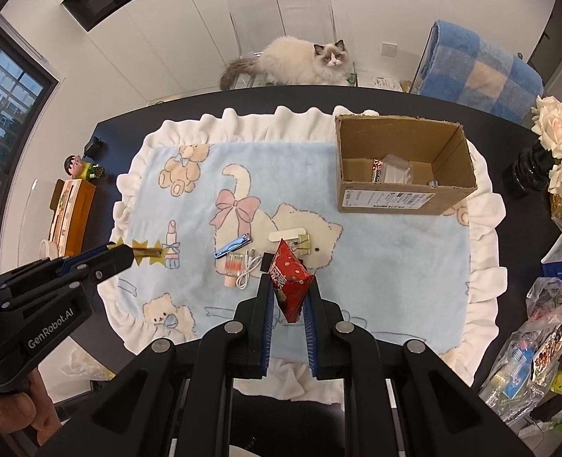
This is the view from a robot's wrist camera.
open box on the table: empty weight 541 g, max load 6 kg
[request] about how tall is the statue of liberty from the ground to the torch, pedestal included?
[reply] it's about 93 meters tall, or roughly 305 feet.
[request] How far is the spot at (399, 203) from me, looking through this camera?
[reply] The spot at (399, 203) sits about 31.7 centimetres away.
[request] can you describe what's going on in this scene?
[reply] a black gripper is holding a small red item over a dark table covered with a light blue, ruffled cloth with cartoon animals on it. a few small items and an open box sit on the cloth, and a fluffy cat is resting behind the table. a second black arm reaches in from the left, with a hand visible near the bottom.
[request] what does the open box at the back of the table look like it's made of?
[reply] it looks like it's made of brown cardboard.
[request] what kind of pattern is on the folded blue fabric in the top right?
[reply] a checked, plaid-like pattern
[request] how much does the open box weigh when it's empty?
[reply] 541 g
